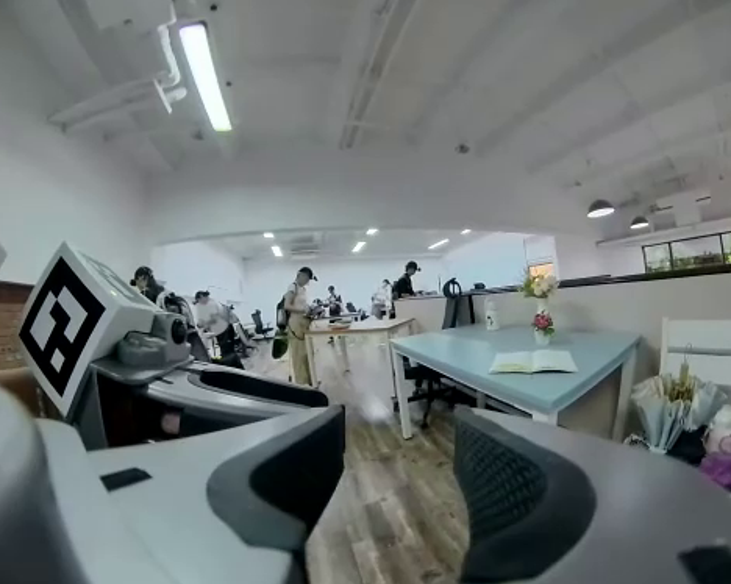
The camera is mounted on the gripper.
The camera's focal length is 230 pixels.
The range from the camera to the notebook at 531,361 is 67.3 centimetres.
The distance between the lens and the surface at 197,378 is 12.7 centimetres.
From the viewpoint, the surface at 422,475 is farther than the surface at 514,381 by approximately 53.1 centimetres.
